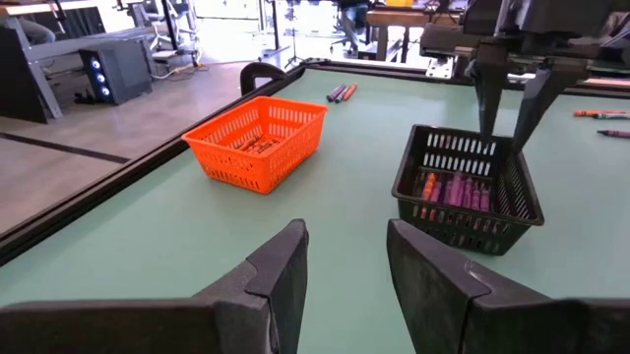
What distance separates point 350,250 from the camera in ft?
0.981

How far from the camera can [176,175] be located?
0.412 meters

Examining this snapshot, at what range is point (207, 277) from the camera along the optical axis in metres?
0.273

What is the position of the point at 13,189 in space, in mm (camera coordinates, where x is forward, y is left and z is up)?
(1632, 1577, -53)

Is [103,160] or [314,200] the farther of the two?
[103,160]

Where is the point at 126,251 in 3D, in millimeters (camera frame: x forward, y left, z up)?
(300, 182, -68)

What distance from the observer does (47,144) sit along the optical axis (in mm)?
2062

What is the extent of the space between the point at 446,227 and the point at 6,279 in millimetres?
389

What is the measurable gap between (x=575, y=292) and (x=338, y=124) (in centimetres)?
38.2

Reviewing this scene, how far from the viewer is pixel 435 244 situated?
0.083 meters

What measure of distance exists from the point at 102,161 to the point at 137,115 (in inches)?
28.00

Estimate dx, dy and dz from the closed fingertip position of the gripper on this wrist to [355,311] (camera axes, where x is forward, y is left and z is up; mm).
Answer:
(135, -19, -83)

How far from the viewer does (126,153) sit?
6.393ft

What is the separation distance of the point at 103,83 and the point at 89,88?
353mm

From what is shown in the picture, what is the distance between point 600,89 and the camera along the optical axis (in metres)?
0.663

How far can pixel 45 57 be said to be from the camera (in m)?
2.246

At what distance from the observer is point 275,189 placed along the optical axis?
38.5 cm

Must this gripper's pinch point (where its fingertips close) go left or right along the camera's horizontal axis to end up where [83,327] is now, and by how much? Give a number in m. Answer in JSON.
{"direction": "left", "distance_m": 0.037}

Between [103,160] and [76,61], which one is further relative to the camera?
[76,61]

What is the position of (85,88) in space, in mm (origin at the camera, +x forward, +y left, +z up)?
(2764, 2042, 790)

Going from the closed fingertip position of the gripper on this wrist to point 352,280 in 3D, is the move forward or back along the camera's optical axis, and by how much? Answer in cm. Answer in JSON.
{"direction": "forward", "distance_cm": 16.0}

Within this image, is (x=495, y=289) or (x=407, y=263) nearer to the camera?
(x=495, y=289)

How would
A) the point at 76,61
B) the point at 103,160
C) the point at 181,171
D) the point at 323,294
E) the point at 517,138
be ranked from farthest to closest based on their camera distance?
the point at 76,61
the point at 103,160
the point at 181,171
the point at 517,138
the point at 323,294

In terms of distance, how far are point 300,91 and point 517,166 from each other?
17.94 inches

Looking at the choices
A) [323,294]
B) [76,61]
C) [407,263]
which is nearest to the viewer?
[407,263]

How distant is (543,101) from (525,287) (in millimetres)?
280

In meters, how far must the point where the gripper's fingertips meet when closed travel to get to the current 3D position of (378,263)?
0.190
